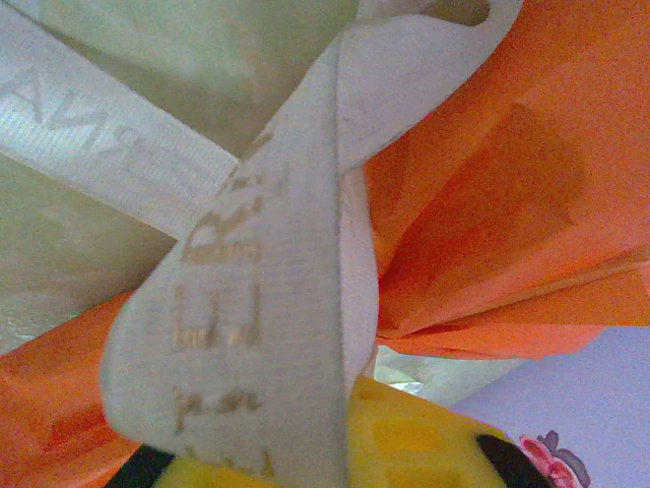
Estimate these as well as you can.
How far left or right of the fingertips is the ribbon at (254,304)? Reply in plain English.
Something like 0.4 in left.
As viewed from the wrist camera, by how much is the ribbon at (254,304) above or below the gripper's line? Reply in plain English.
Moving 1.5 in up aligns it.
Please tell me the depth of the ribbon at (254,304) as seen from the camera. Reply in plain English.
Roughly 2.2 in from the viewpoint.
